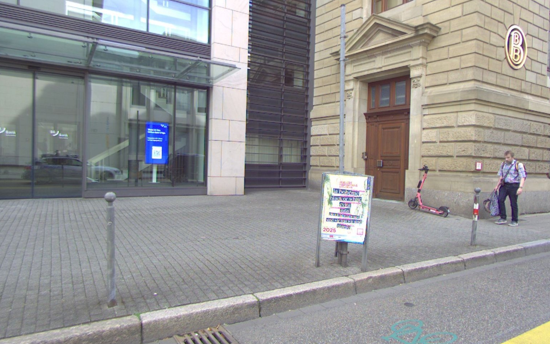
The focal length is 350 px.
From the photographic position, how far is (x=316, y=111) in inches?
547

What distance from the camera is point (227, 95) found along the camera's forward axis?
446 inches

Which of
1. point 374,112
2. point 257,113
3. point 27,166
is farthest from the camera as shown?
point 257,113

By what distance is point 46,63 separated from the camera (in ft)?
29.0

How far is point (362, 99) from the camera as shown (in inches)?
501

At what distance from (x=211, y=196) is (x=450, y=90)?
23.7 ft

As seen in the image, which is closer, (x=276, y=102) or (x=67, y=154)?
(x=67, y=154)

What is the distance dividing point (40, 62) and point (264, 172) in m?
7.84

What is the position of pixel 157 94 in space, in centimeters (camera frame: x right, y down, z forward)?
(-1195, -752, 3525)

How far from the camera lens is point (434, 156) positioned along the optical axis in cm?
1029

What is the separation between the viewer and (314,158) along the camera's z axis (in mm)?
14058

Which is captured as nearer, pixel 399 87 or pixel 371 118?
pixel 399 87

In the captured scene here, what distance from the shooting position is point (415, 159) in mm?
10639

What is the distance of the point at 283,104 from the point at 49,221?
9.45m

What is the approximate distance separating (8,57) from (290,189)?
9142mm

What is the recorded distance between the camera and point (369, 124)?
41.7 feet

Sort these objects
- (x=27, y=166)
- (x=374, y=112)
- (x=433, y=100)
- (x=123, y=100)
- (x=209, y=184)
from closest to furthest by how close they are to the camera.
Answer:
(x=27, y=166) → (x=433, y=100) → (x=209, y=184) → (x=374, y=112) → (x=123, y=100)

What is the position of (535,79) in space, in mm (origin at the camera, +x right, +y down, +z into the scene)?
(8269, -2838, 11617)

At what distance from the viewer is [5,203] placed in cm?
772

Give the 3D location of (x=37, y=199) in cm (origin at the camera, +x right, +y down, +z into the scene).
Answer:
(-583, 64, 844)

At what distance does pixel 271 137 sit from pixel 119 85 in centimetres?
1925

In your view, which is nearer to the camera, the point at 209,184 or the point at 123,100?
the point at 209,184

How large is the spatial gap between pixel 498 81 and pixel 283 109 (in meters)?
6.98
